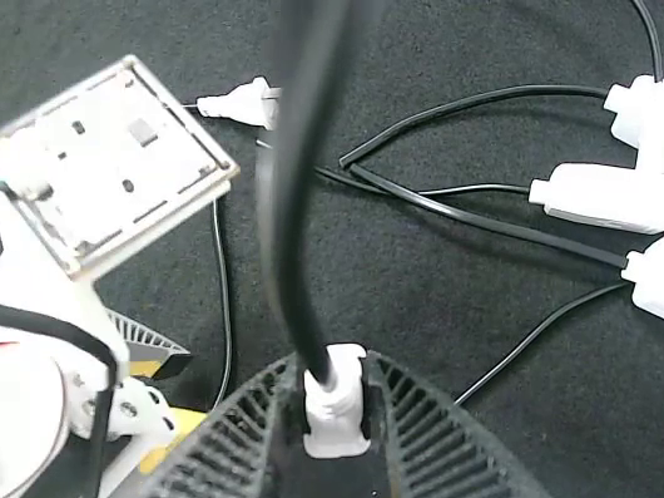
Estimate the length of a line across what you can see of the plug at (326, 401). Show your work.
Physical span ≈ 1.3 cm
Opposite edges: (305, 402), (362, 400)
Apparent span = √((362 - 305)² + (402 - 400)²) = 57 px
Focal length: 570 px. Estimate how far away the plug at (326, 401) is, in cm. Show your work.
Depth = focal length × physical span / apparent span = 570 × 1.3 / 57 = 13.0 cm
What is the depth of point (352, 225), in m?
0.256
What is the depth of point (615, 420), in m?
0.217
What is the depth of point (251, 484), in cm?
9.2
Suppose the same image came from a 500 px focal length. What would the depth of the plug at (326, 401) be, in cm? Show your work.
Depth = focal length × physical span / apparent span = 500 × 1.3 / 57 = 11.4 cm
